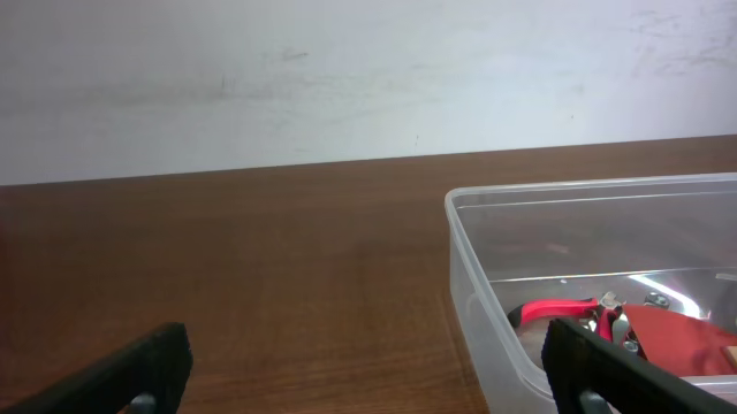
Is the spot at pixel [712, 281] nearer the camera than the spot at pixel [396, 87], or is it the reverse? spot at pixel [712, 281]
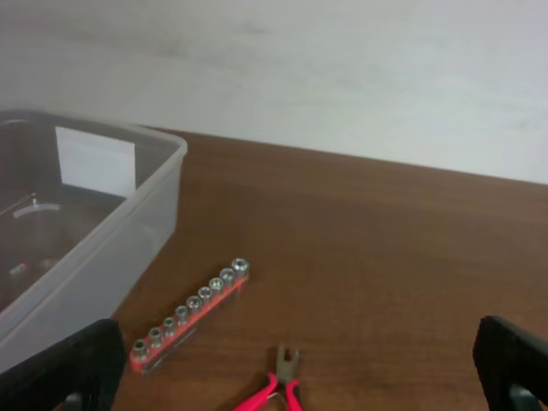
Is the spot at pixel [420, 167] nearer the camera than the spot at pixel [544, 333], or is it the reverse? spot at pixel [544, 333]
